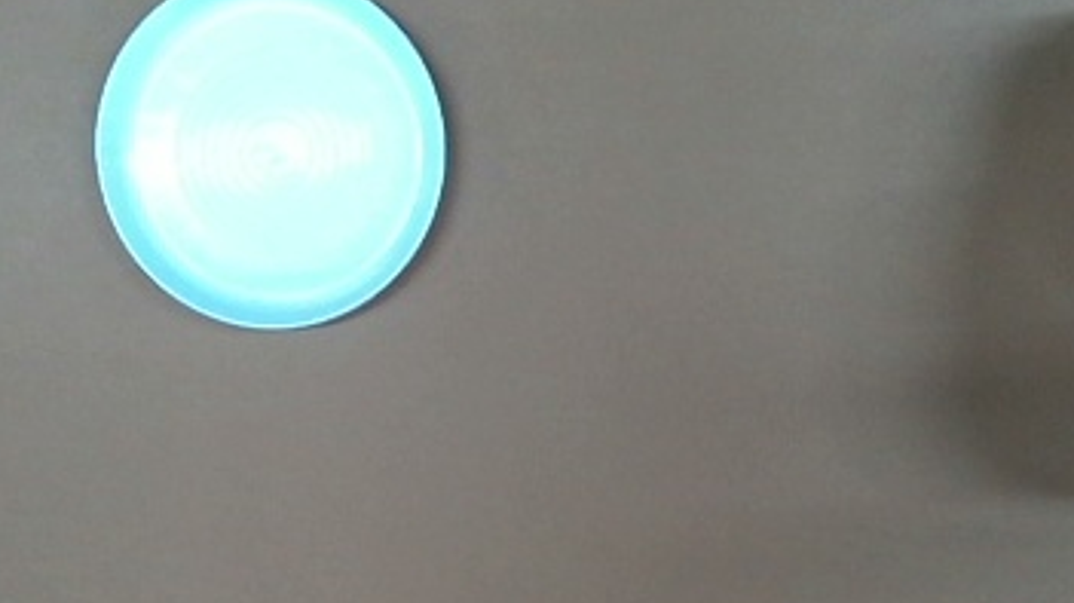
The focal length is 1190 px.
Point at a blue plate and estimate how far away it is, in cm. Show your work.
Position in the image: (270, 127)
Edges: (96, 146), (445, 146)
Span in the image = 445 − 96 = 349 px
Real span ≈ 18.4 cm
Depth = focal length × real span ÷ span in the image = 1190 × 18.4 ÷ 349 = 62.7 cm
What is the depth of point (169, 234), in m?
0.638
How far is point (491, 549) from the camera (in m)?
0.676
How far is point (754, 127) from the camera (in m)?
0.628
